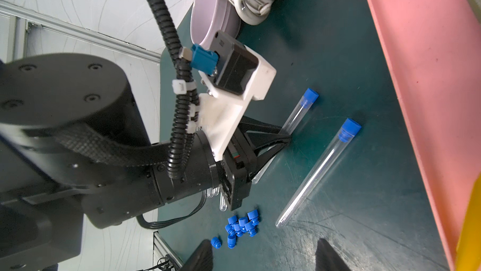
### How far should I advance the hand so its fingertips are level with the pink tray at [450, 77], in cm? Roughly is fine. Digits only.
8

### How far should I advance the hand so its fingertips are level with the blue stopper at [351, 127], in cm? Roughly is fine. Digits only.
11

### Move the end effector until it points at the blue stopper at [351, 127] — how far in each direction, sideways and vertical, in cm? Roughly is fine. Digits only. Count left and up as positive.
[-9, 3]

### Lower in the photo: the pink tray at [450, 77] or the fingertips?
the fingertips

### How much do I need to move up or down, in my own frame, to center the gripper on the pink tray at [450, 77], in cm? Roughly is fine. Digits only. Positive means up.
7

